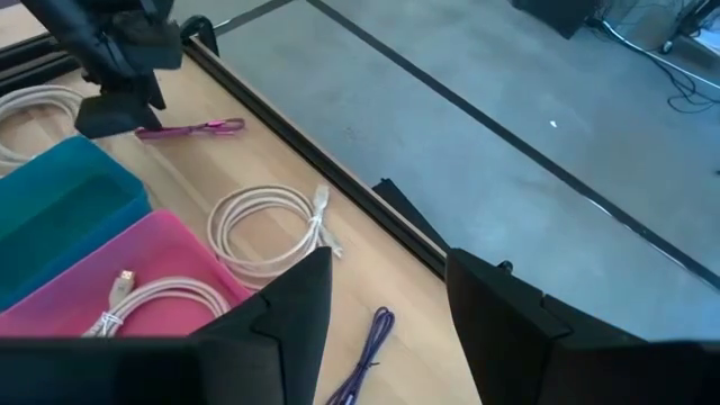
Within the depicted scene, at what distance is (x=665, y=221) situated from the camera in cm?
170.5

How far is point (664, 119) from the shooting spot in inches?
81.51

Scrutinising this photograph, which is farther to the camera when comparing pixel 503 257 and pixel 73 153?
pixel 503 257

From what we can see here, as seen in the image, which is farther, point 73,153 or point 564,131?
point 564,131

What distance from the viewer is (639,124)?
2.023 m

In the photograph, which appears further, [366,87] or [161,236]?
[366,87]

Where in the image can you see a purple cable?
[366,360]

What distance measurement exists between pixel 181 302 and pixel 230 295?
0.177ft

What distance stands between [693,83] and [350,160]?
231.3 cm

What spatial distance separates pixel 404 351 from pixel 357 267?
0.119m

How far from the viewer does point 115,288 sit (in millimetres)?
412

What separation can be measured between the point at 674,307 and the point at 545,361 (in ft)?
6.407

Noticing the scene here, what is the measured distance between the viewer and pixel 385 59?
1984mm

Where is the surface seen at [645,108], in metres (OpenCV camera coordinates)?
(1.665, -0.532, 2.097)

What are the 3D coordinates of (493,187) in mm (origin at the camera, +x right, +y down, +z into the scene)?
(613, -59, 1658)

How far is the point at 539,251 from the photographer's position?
1.524 meters

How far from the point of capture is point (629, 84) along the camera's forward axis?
7.161ft

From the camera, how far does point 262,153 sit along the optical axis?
0.551 meters
